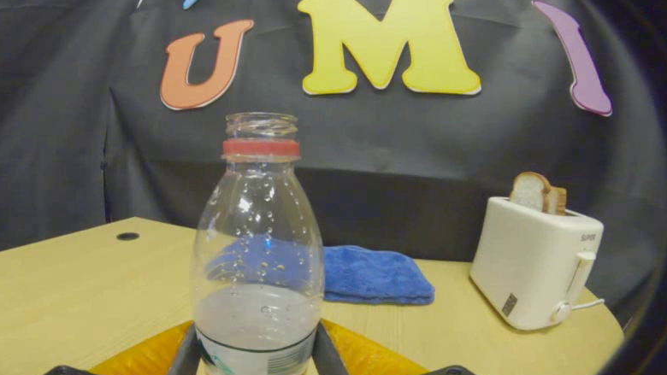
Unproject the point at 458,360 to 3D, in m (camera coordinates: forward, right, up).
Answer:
(0.214, 0.146, -0.184)

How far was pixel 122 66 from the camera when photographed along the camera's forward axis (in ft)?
2.373

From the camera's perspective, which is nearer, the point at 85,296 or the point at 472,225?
the point at 85,296

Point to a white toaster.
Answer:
(532,260)

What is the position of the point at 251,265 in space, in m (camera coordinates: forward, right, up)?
(0.090, -0.027, -0.030)

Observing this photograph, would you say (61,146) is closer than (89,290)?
No

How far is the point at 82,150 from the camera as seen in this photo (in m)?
0.659

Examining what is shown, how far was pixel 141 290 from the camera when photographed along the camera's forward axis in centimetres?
27.8

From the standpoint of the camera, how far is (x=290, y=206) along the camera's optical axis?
3.96 inches

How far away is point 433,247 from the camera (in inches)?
19.34

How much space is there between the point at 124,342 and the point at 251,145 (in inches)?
10.10

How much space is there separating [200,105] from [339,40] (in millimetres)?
373

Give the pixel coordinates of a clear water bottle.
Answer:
(258, 265)

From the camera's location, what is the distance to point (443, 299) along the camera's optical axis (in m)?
0.351

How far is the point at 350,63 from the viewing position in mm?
499

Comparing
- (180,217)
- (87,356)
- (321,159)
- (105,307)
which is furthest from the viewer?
(180,217)

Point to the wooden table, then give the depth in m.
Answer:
(70, 290), 0.226 m

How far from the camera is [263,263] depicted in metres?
0.091

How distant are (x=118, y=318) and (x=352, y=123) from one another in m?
0.489

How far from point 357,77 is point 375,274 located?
0.385 meters

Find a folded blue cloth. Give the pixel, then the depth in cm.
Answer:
(374, 273), 39.1 cm
